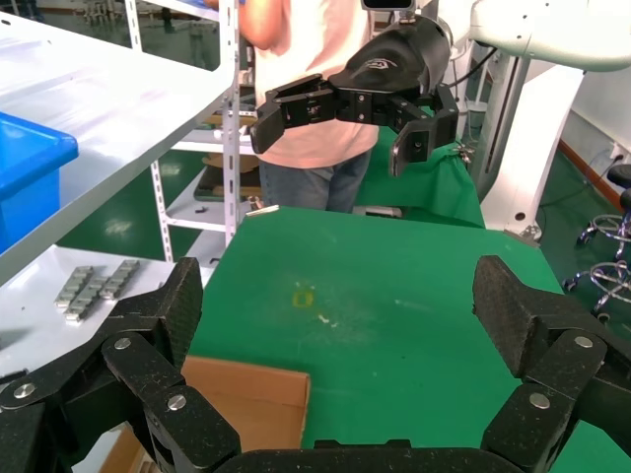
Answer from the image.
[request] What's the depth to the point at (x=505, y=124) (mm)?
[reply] 1805 mm
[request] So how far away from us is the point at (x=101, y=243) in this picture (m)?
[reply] 2.132 m
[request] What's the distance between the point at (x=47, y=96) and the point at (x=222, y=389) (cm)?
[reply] 43.5 cm
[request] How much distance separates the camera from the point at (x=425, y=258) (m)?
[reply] 0.807 m
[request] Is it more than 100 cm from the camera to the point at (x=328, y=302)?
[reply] no
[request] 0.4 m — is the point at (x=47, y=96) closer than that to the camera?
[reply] no
